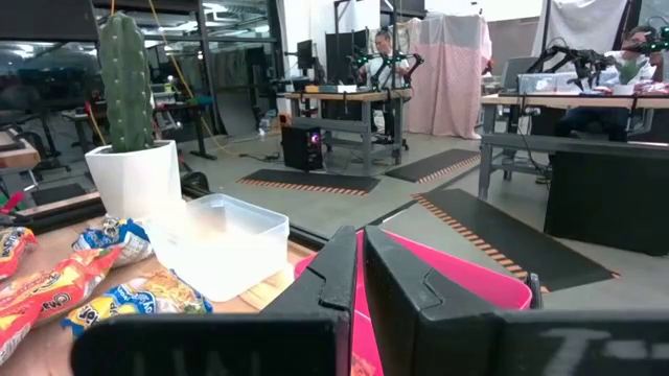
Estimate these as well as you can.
1. The red-yellow Maruchan packet seen at <56, 288> sits on which side of the fingers, left or right?
Left
2. Would the hand remain short of the red-yellow Maruchan packet seen at <56, 288> following a 50 centimetres forward move along its axis? (yes/no)
No
3. In the hand cam, gripper up or down to aim squarely at the red-yellow Maruchan packet seen at <56, 288>?
Down
